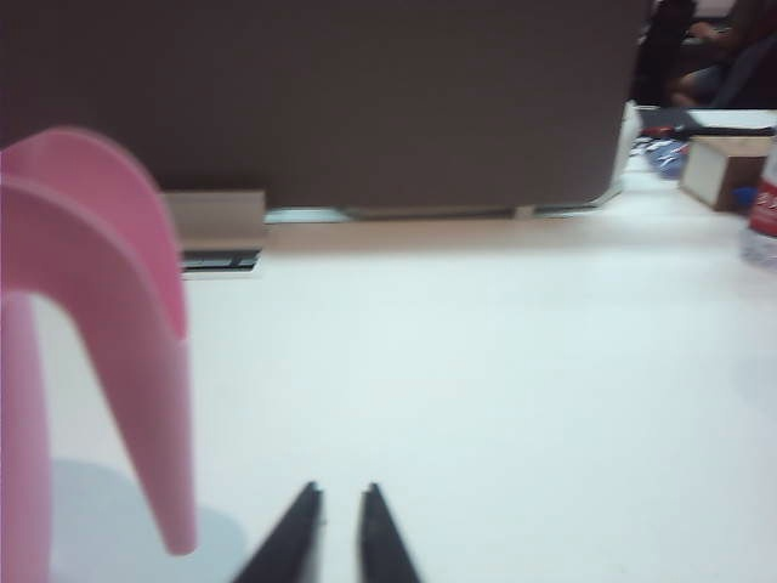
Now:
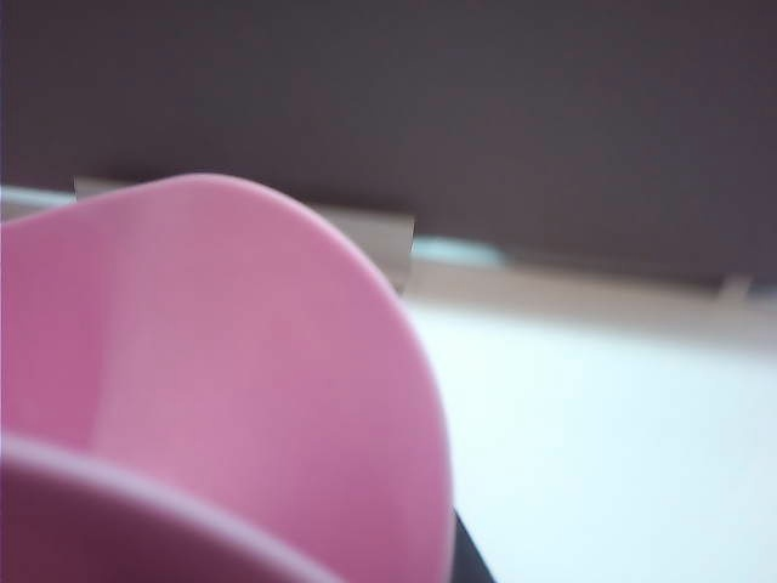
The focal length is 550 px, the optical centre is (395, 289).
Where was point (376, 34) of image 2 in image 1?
[202, 33]
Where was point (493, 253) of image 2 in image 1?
[335, 212]
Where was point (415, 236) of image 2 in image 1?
[268, 203]
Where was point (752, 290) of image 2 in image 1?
[536, 212]
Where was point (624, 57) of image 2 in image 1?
[403, 38]
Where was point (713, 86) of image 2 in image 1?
[472, 56]
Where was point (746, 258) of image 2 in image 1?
[525, 187]
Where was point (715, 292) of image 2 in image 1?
[509, 218]
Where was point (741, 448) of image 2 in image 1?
[511, 310]
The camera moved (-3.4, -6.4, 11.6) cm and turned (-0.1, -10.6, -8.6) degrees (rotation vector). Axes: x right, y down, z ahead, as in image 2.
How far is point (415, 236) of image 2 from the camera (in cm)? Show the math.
Match in image 1: (268, 203)
Lens distortion: small
Without the rotation = (268, 203) rotated by (0.1, 10.6, 8.6) degrees = (385, 194)
Parallax in y = 194 − 236 = -42 px
Pixels from centre = 194 − 289 = -95 px
Depth = (focal length × move down − pixels from centre × move ahead) ÷ parallax = (550 × (-6.4) − (-95) × 11.6) ÷ (-42) = (-3520 − (-1102)) ÷ (-42) = -2418 ÷ (-42) = 57.6 cm
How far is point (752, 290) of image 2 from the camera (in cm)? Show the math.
Match in image 1: (536, 212)
Lens distortion: small
Without the rotation = (536, 212) rotated by (0.1, 10.6, 8.6) degrees = (662, 237)
Parallax in x = 662 − 752 = -90 px
Pixels from centre = 662 − 395 = 267 px
Depth = (focal length × move right − pixels from centre × move ahead) ÷ parallax = (550 × (-3.4) − 267 × 11.6) ÷ (-90) = (-1870 − 3097.2) ÷ (-90) = -4967.2 ÷ (-90) = 55.2 cm
